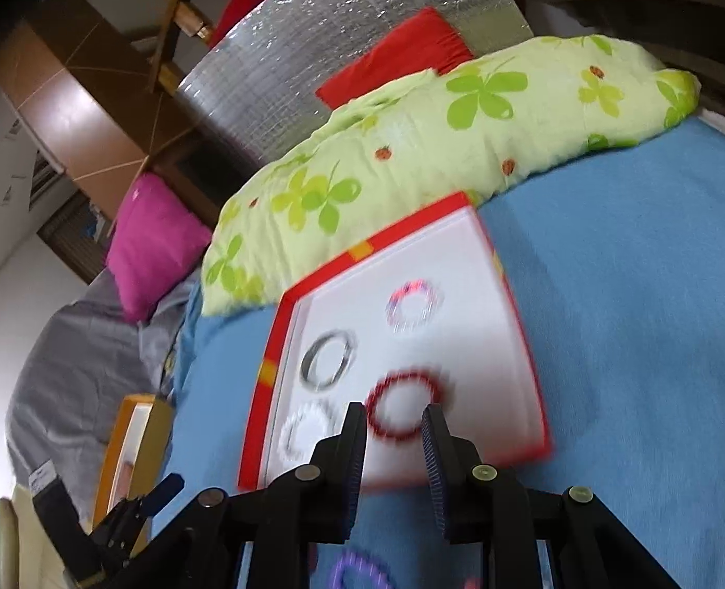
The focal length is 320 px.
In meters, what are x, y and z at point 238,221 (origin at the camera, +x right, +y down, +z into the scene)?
(-0.208, -0.126, 0.503)

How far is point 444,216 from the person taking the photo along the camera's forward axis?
333mm

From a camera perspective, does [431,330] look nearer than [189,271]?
Yes

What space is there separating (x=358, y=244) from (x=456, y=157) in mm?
151

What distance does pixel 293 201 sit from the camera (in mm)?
427

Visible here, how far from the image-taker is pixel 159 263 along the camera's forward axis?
2.504ft

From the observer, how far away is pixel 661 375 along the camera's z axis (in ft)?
0.396

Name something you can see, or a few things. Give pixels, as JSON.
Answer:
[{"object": "white floor", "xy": [531, 392]}, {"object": "white bead bracelet", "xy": [306, 429]}, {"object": "red bead bracelet", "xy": [403, 404]}, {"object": "pink bead bracelet", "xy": [414, 307]}, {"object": "silver bangle", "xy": [328, 358]}]

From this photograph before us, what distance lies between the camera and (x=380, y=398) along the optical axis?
242mm

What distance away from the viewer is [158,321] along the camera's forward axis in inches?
28.51

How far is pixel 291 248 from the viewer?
435mm

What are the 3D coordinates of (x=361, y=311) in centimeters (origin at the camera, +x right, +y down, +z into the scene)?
(-0.1, 1.8, 32.9)

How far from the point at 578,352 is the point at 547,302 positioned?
4.9cm

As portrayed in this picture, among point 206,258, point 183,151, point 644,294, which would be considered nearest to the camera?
point 644,294

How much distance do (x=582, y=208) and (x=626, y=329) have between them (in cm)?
13.6

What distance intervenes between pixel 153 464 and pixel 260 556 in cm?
62.8

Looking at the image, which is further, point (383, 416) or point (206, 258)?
point (206, 258)

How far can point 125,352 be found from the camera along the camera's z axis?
70.7 cm
